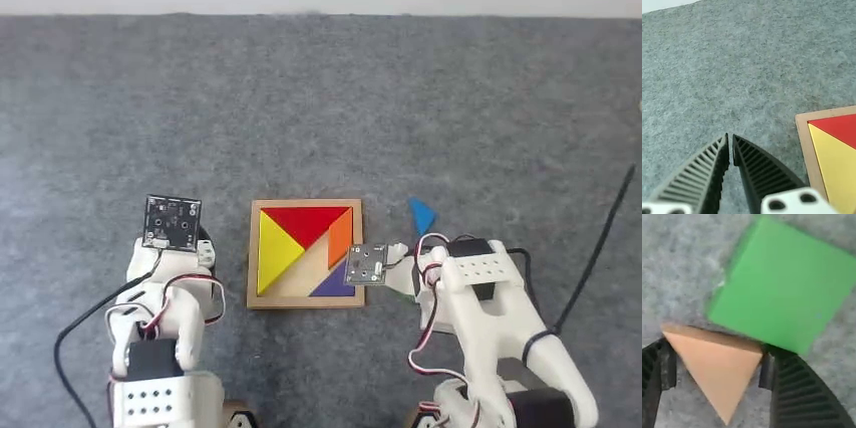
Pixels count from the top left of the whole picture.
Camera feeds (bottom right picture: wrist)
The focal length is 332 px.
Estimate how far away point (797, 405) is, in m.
0.09
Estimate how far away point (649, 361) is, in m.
0.11
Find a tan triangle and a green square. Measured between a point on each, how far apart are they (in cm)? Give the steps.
Tan triangle: at (717, 365), depth ≈ 11.3 cm
Green square: at (783, 291), depth ≈ 9.7 cm
Offset in the image plane ≈ 3.1 cm
Depth offset = 11.3 − 9.7 = 1.6 cm
Distance = √(offset in the image plane² + depth offset²) = √(3.1² + 1.6²) = 3.5 cm
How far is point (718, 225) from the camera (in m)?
0.10
